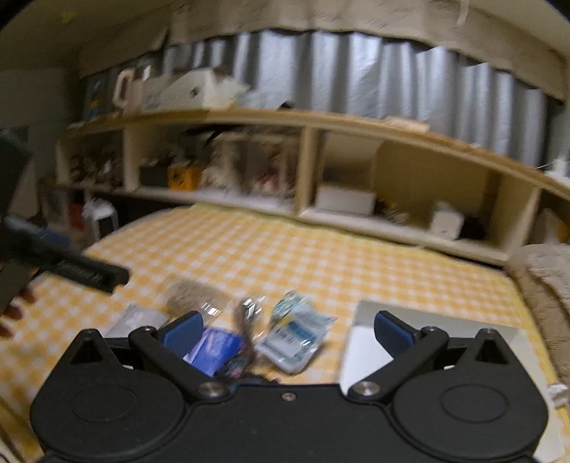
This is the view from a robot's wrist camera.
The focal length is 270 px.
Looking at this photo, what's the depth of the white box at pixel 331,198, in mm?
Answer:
Close to 784 millimeters.
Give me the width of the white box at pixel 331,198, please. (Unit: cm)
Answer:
Approximately 7.4 centimeters.
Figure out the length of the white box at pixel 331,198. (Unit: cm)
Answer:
Roughly 18.3 centimeters at its longest.
